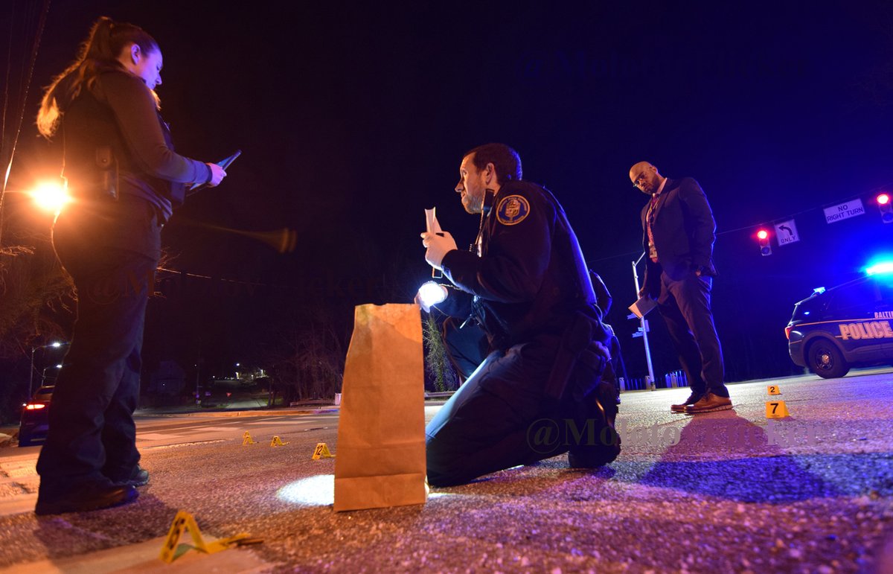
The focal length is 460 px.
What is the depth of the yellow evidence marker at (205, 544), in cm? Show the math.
Opposite edges: (166, 536), (249, 536)
Actual size across the view ≈ 18.5 cm
Size in pixels = 249 - 166 = 83 px
Distance = focal length × actual size / size in pixels = 460 × 18.5 / 83 = 102.5 cm
